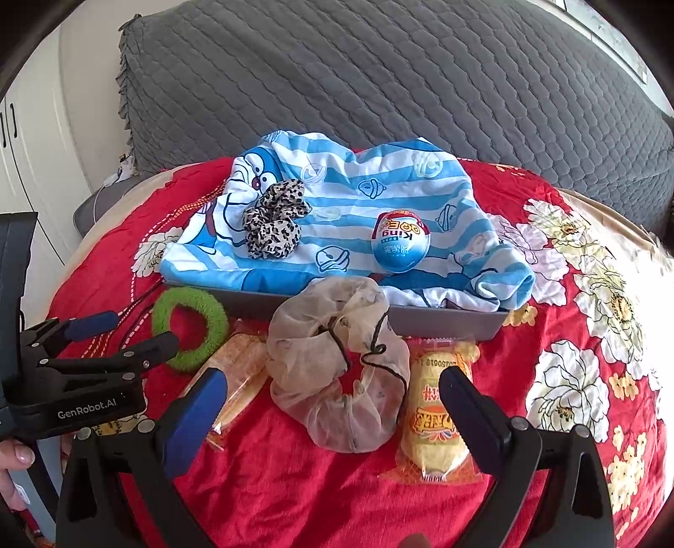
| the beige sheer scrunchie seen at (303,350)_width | 8 cm. |
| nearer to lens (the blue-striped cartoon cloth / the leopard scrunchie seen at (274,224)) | The leopard scrunchie. |
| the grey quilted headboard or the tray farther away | The grey quilted headboard. |
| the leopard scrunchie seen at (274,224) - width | 7 cm. |
